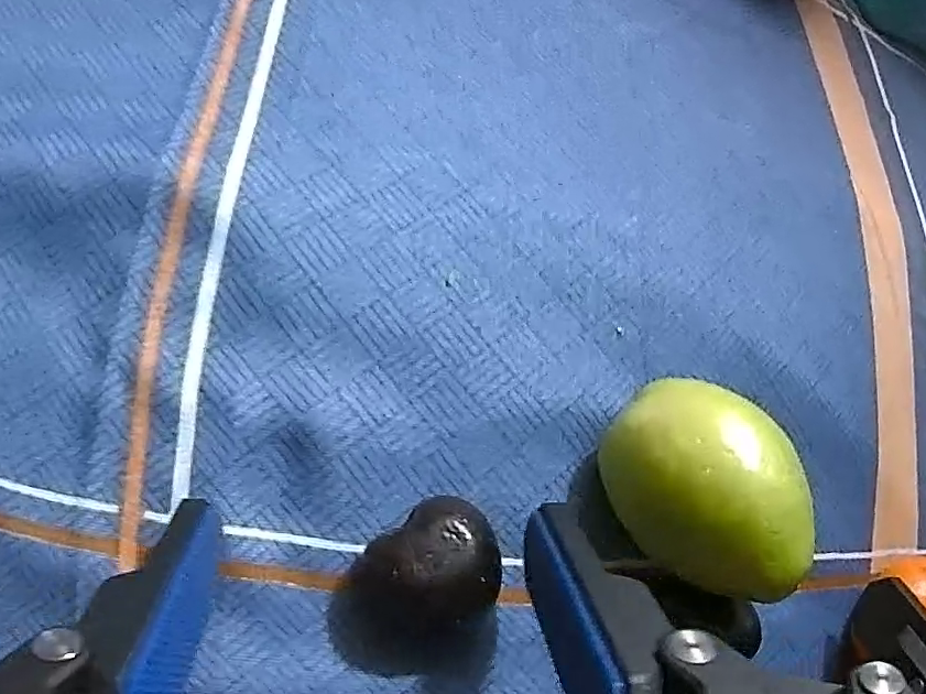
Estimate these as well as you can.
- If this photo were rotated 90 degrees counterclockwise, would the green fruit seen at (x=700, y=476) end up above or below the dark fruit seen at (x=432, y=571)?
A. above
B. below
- A
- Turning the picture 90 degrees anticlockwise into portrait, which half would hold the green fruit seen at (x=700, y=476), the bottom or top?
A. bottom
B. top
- B
